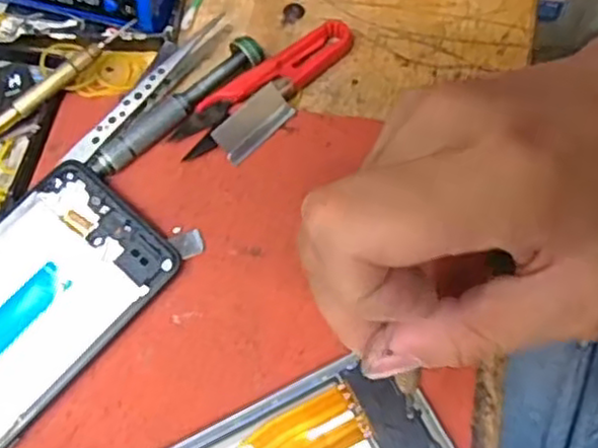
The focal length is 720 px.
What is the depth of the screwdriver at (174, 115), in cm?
33.6
